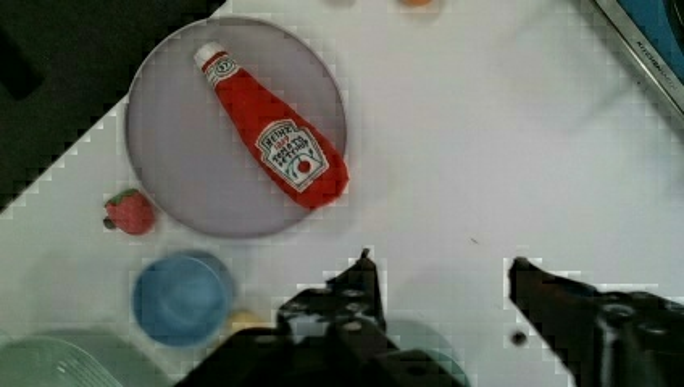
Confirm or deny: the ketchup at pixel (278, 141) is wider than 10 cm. No.
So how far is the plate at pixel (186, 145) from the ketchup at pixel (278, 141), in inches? 4.9 in.
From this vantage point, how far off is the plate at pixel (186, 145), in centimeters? 55.3 cm.
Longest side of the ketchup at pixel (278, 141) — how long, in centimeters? 22.0 cm.
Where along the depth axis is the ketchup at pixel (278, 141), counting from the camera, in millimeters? 495 mm.
